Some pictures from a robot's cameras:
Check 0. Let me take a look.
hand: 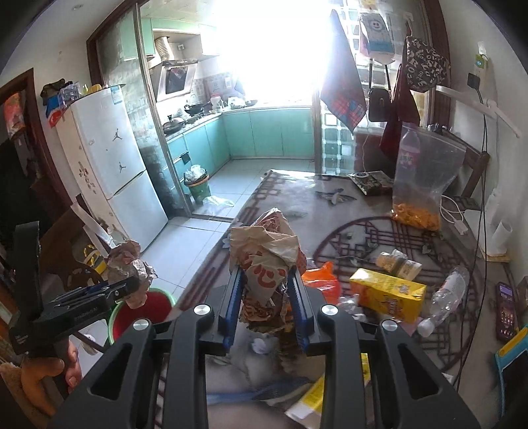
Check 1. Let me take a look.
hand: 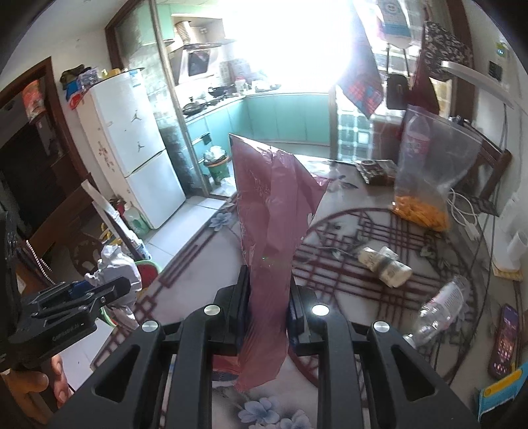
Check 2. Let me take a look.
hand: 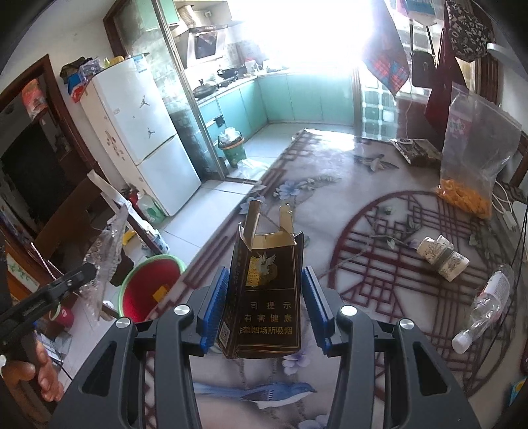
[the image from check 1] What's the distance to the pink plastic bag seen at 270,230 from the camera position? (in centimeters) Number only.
8.9
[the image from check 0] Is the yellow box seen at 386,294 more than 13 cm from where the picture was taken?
yes
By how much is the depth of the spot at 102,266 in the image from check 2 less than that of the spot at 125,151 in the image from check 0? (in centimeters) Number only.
113.4
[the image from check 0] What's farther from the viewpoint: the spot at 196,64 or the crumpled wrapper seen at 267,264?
spot at 196,64
